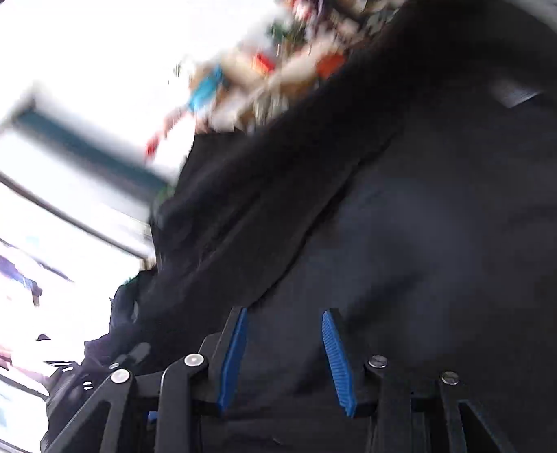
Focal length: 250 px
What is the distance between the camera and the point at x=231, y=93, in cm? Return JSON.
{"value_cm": 189.2}

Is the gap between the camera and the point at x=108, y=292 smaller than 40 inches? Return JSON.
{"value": false}

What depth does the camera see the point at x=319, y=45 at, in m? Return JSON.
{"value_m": 1.609}

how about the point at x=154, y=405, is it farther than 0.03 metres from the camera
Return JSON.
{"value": true}

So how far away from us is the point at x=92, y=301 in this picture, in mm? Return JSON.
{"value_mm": 1849}

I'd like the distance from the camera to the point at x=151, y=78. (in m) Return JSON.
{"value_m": 1.987}

